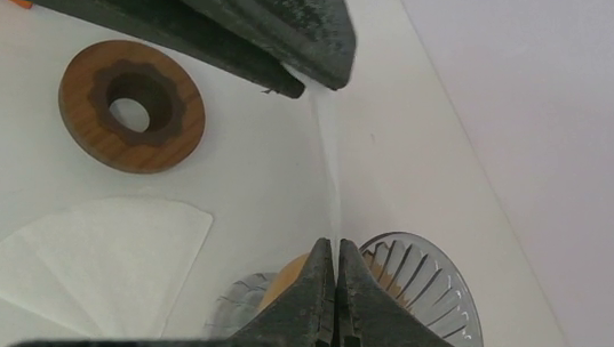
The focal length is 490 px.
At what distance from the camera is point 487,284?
1.868 ft

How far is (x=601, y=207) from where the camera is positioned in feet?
1.815

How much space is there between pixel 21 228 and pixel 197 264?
116 millimetres

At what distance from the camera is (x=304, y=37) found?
0.095 m

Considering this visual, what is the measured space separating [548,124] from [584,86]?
0.060 metres

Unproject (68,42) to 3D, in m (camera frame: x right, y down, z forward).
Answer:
(-0.173, -0.095, 0.373)

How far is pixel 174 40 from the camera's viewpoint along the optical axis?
100mm

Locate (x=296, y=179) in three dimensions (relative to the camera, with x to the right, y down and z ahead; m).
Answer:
(-0.008, 0.006, 0.455)

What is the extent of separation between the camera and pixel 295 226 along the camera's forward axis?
43.6 cm

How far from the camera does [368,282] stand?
0.104 m

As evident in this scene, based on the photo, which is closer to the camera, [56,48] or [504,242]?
[56,48]

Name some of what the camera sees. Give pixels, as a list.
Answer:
- loose wooden ring [133,105]

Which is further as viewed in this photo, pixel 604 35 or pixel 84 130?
pixel 604 35

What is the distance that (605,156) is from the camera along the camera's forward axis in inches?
21.11

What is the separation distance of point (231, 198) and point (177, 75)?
4.09 inches

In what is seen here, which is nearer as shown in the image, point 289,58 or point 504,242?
point 289,58

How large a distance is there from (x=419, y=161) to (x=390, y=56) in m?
0.137

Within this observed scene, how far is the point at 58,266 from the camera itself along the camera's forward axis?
1.043 ft
